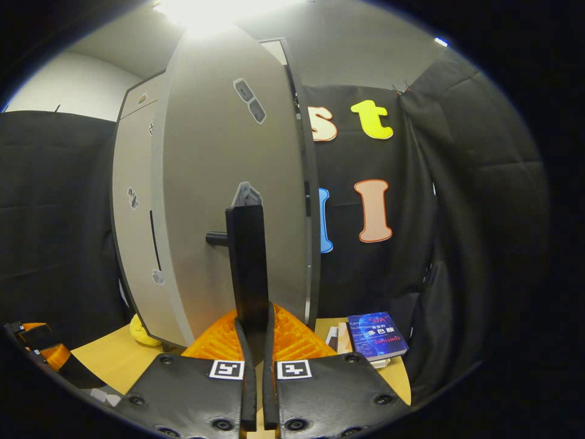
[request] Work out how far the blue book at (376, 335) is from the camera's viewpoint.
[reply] About 42.0 centimetres.
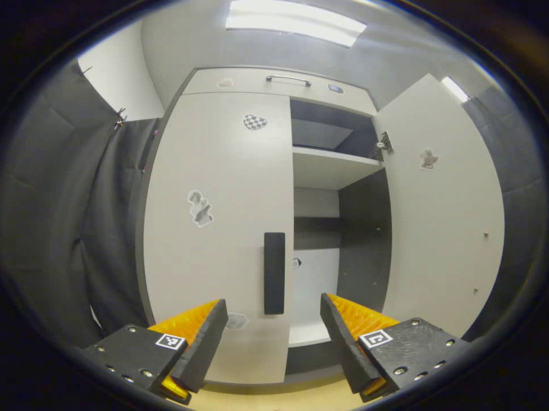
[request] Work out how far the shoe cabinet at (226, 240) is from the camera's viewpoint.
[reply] About 28.7 centimetres.
